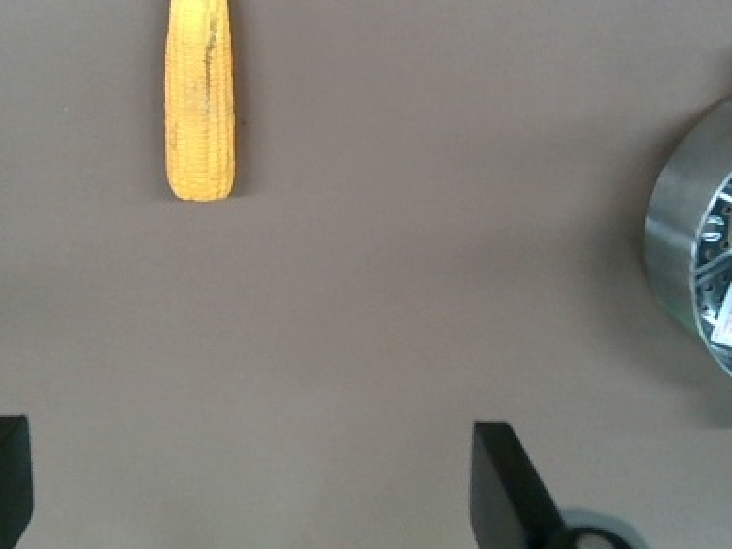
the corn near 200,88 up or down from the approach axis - Up.
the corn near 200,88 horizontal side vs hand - Left.
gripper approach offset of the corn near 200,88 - 14.2 in.
